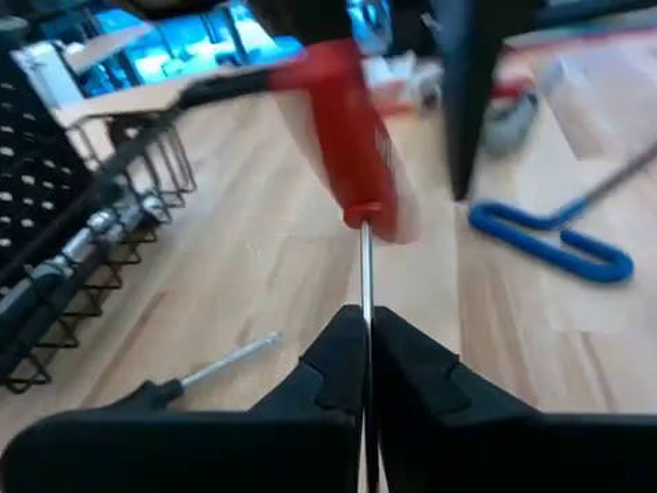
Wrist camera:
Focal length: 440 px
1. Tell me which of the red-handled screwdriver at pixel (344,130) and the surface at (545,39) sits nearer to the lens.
Looks like the red-handled screwdriver at pixel (344,130).
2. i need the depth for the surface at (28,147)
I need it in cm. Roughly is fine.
Its depth is about 36 cm.
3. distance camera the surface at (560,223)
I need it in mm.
281 mm from the camera.
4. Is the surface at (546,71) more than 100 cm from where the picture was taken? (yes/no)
No
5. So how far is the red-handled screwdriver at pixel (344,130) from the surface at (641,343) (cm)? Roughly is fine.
~19 cm
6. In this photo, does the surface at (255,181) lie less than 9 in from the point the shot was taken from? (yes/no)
No
